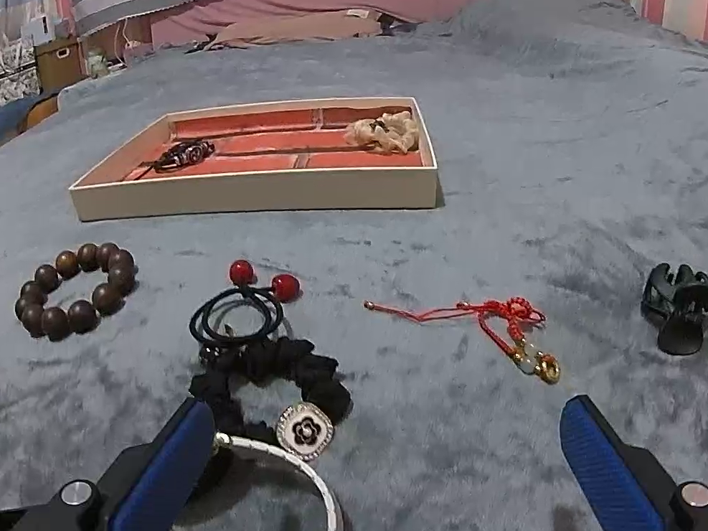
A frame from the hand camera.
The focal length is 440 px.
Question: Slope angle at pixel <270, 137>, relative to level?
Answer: 2°.

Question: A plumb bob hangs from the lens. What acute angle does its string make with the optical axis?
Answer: 55°.

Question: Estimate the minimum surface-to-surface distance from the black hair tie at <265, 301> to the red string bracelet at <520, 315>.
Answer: 45 mm.

